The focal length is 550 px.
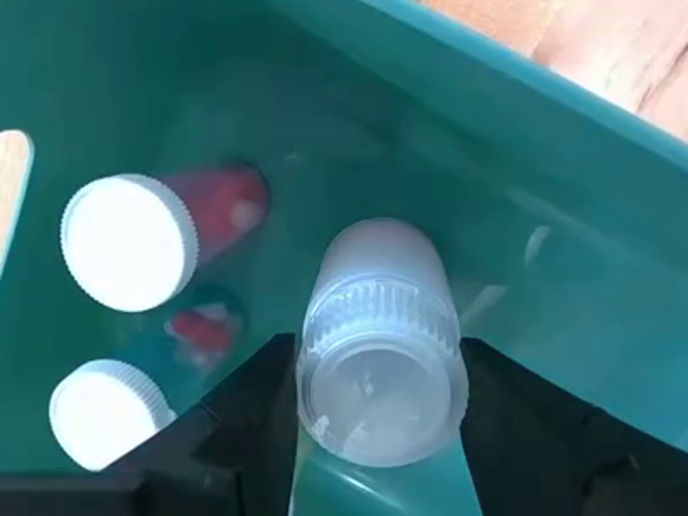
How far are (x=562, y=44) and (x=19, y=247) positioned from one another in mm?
140

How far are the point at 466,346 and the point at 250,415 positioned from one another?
46mm

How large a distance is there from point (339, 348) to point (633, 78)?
0.105 metres

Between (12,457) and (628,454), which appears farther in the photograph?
(12,457)

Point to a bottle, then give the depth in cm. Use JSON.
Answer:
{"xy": [380, 348], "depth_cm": 9.6}

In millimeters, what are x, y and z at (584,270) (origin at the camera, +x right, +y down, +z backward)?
(66, 4, -152)

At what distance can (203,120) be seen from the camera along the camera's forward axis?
0.511ft

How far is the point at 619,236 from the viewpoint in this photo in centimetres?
14.7

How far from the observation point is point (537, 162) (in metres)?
0.137

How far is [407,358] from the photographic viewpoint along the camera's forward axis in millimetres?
96

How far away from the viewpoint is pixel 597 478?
0.058m

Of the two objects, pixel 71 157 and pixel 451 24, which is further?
pixel 71 157

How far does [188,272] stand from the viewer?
0.349 ft

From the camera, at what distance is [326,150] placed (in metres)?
0.154

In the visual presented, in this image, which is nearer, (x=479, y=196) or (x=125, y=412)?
(x=125, y=412)

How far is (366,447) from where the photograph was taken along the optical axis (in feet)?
0.334

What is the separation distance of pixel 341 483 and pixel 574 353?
0.282 feet

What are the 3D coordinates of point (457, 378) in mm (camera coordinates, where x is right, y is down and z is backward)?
(20, 21, -97)
